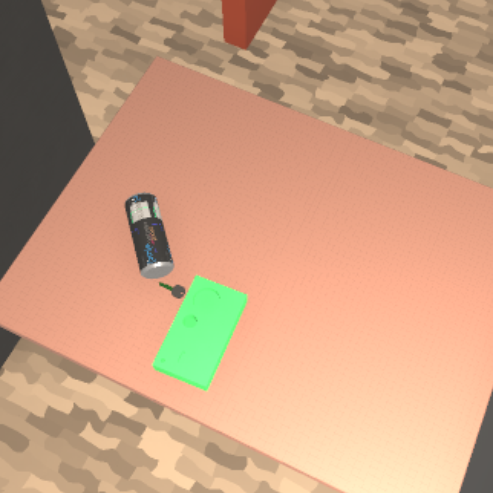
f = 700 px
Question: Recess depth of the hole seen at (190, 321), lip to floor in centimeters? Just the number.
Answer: 2.0

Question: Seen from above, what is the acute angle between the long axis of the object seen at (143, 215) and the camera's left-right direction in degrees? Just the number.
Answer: 74

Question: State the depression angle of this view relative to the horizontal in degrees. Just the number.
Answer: 65

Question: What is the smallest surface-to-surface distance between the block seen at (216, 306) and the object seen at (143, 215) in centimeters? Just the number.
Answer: 3.9

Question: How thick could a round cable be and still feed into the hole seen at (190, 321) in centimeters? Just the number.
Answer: 2.2

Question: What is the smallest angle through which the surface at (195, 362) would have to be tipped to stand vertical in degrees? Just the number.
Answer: 90

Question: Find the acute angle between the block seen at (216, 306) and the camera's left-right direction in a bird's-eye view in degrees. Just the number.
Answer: 67

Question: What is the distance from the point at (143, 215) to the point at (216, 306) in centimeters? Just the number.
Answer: 18.8

